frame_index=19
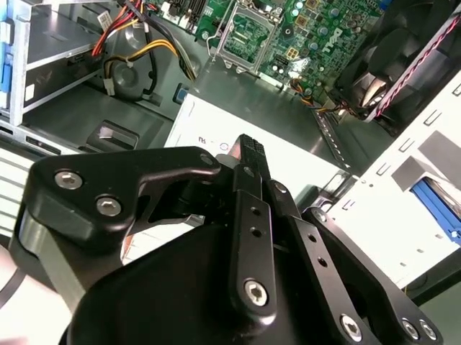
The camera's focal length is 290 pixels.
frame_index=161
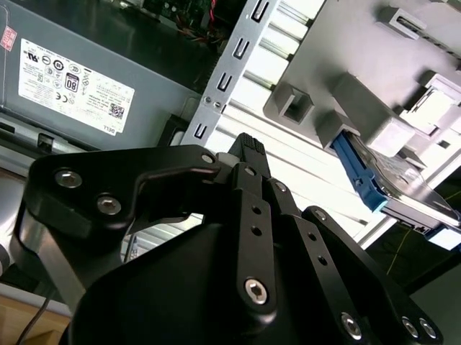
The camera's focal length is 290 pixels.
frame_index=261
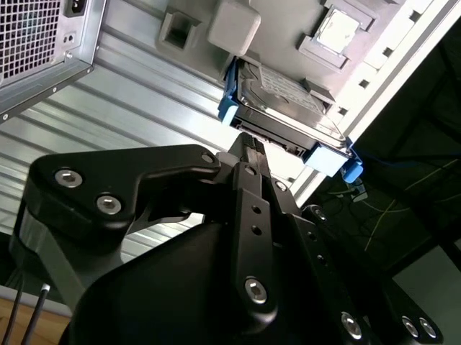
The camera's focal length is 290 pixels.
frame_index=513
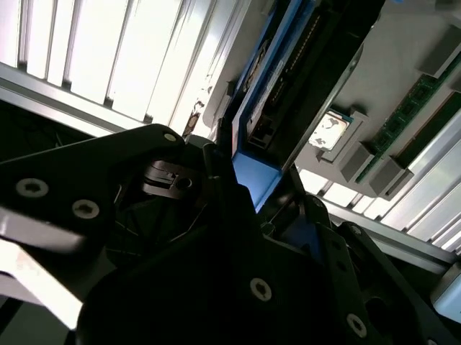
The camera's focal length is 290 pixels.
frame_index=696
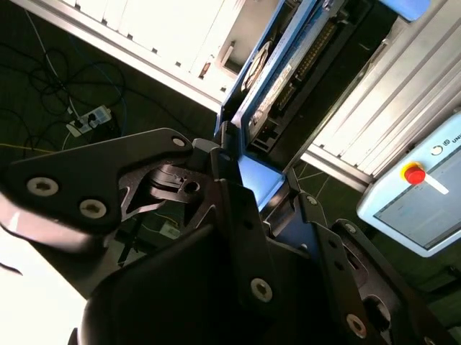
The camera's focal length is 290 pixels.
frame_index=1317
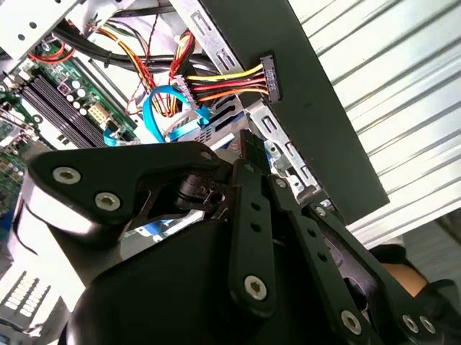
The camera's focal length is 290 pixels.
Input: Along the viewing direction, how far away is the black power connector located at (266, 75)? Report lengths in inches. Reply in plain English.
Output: The camera depth at the black power connector located at (266, 75) is 5.5 inches.
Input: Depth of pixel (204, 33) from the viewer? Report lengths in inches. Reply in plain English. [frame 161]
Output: The z-distance from the camera to pixel (204, 33) is 11.8 inches.
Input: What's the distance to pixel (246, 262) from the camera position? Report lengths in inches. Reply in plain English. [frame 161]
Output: Measured from the camera, pixel (246, 262) is 2.8 inches away.
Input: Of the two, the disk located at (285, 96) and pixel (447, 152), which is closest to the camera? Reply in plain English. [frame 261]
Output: Of the disk located at (285, 96) and pixel (447, 152), nearest the camera position is the disk located at (285, 96).
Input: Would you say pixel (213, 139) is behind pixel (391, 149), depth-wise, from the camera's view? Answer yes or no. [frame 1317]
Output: no
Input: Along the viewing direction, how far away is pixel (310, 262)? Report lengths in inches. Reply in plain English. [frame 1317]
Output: Along the camera's viewing axis, pixel (310, 262) is 3.2 inches out.
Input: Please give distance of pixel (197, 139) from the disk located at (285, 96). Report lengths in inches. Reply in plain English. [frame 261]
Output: As the crow flies, pixel (197, 139) to the disk located at (285, 96) is 6.8 inches.
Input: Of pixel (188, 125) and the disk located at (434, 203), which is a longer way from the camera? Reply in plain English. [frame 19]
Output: Given pixel (188, 125) and the disk located at (434, 203), the farther one from the lens is the disk located at (434, 203).
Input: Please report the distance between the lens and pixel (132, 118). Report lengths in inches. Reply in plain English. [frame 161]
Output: The camera is separated from pixel (132, 118) by 8.2 inches.
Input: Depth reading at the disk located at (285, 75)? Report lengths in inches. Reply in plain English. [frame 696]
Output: The picture puts the disk located at (285, 75) at a depth of 5.0 inches.
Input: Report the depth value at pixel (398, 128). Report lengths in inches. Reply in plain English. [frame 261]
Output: The distance between the lens and pixel (398, 128) is 48.4 inches.
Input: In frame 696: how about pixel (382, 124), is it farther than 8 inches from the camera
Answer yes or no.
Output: yes
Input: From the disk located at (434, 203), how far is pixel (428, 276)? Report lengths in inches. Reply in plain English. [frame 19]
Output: The disk located at (434, 203) and pixel (428, 276) are 70.3 inches apart.
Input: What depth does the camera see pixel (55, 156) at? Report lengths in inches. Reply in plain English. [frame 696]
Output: Looking through the camera, pixel (55, 156) is about 3.0 inches away.
